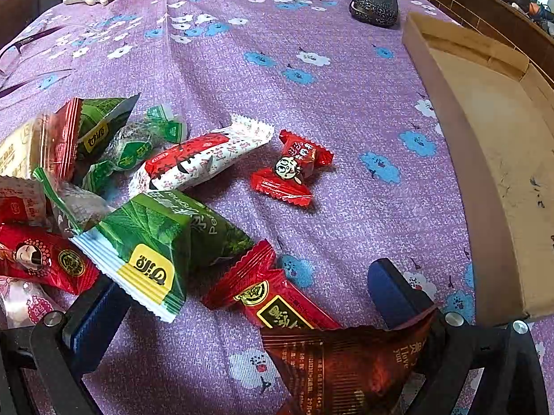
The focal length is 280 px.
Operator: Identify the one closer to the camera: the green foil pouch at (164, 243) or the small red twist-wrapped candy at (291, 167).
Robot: the green foil pouch
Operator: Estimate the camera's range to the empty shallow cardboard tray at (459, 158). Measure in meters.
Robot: 0.135 meters
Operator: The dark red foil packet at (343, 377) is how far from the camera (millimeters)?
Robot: 56 millimeters
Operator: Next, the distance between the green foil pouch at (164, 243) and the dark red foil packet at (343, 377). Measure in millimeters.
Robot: 65 millimeters
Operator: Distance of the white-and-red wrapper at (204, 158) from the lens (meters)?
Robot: 0.126 meters
